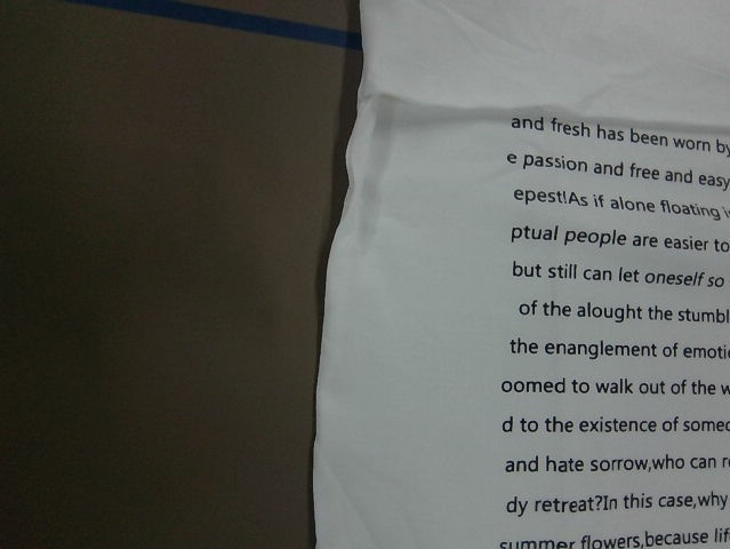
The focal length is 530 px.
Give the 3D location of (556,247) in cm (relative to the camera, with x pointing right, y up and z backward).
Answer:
(11.3, 1.6, -31.4)

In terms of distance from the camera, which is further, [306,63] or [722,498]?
[722,498]

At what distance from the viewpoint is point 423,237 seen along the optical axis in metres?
0.30

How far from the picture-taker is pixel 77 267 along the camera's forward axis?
0.27m

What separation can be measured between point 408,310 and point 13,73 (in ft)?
0.78

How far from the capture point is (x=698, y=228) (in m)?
0.33

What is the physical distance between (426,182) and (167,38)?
15.9cm

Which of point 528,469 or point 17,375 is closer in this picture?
point 17,375

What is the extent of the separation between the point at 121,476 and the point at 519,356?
22.0 centimetres

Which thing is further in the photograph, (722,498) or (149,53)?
(722,498)

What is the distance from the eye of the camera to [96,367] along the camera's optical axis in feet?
0.86

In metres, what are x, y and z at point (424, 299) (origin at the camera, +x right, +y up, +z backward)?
(0.033, -0.014, -0.298)

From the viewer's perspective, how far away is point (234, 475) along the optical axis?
273 mm

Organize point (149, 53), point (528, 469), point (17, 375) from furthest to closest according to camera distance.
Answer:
point (528, 469) → point (149, 53) → point (17, 375)

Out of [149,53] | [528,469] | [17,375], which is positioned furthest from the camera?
[528,469]

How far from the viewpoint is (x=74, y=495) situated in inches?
10.14

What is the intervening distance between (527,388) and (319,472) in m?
0.13

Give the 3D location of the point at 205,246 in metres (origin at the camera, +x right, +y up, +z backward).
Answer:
(-0.083, 0.015, -0.278)

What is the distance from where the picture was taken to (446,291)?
30.0cm

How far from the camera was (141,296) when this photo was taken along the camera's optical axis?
27.0 cm

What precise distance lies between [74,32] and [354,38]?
0.15 m

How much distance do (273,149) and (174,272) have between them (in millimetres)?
84

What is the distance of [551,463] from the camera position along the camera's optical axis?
0.30 m
